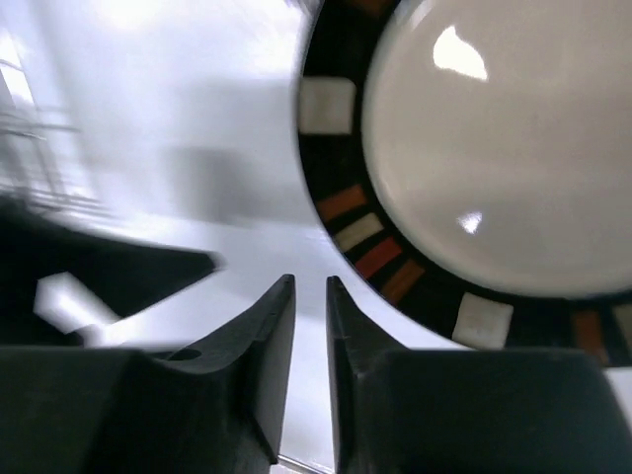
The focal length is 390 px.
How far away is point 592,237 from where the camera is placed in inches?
7.16

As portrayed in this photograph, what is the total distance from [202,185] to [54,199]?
19.4cm

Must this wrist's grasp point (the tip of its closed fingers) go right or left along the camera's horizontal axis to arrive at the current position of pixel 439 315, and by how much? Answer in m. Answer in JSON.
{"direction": "right", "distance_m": 0.069}

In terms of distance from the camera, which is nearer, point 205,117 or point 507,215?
point 507,215

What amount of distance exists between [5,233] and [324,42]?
18.5cm

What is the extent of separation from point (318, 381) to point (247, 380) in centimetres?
26.9

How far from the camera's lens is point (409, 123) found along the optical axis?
0.197 meters

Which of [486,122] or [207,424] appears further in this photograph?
[486,122]

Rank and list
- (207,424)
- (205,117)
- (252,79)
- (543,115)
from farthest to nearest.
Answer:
1. (205,117)
2. (252,79)
3. (543,115)
4. (207,424)

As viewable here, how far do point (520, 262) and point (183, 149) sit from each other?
227mm

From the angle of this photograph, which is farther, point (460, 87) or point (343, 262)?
point (343, 262)

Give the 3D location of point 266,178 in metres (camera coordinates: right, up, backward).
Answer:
(-0.038, 0.036, -0.251)

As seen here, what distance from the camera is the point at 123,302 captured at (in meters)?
0.243

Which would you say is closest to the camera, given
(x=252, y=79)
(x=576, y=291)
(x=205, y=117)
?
(x=576, y=291)

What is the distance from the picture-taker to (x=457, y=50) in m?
0.174

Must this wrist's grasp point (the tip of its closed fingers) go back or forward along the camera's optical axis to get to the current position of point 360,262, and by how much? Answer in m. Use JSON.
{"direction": "forward", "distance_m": 0.070}

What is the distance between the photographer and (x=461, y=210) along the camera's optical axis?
20.4 cm

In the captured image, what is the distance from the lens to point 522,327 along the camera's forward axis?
196 mm

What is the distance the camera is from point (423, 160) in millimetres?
202

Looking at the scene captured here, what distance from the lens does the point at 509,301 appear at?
0.663ft

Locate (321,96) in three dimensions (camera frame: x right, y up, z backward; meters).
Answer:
(-0.002, 0.069, -0.194)

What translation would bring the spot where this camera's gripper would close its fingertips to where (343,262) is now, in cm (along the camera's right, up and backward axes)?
(1.8, 0.1, -10.3)

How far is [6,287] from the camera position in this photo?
0.586ft

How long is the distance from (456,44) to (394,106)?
0.039 metres

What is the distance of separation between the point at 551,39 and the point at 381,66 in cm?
7.3

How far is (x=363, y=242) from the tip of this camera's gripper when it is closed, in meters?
0.074

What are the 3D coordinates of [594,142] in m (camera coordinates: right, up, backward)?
(0.117, 0.040, -0.166)
